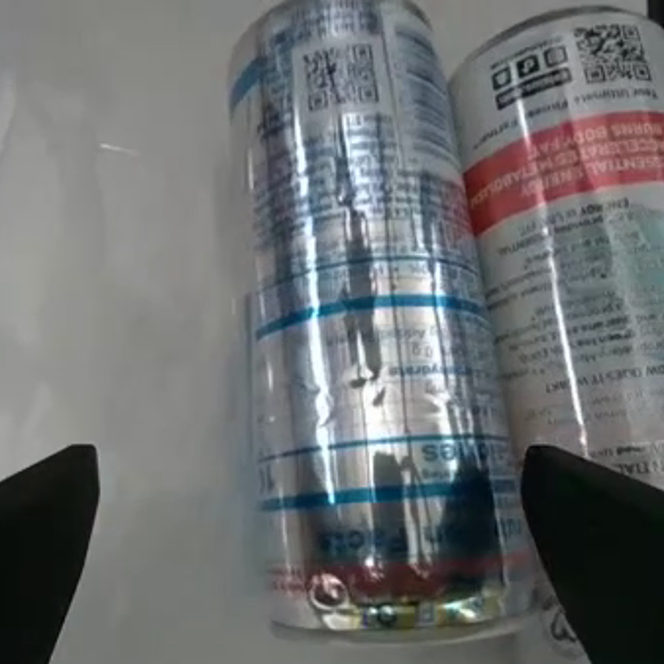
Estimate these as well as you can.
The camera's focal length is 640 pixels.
Required end-effector translation to the white-and-red can at (606, 295) in centimetres? Answer: Shift 6.1 cm to the right, 2.5 cm up and 2.6 cm forward.
remaining gripper advance to the blue-and-silver can at (370, 334) in centimetres? Answer: I'd say 1.9 cm.
What is the two-direction offset between the gripper axis and the blue-and-silver can at (370, 334) in centimetres? Answer: Go 1.3 cm to the right and 1.9 cm up.
